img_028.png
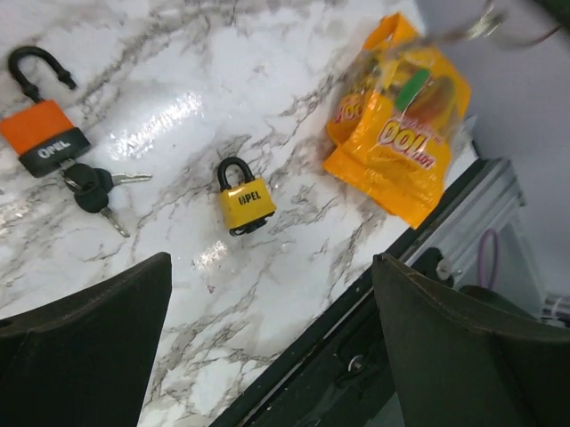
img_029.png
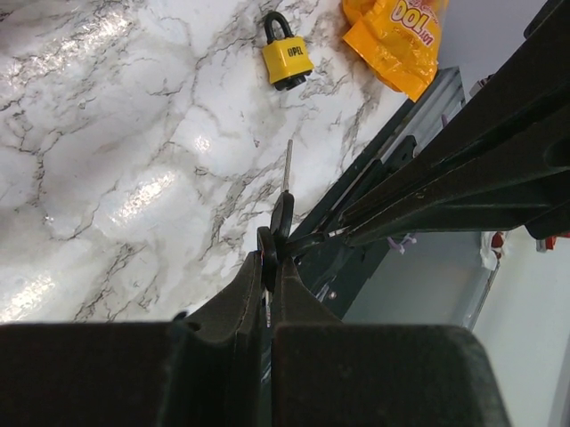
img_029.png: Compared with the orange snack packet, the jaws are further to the left in the image.
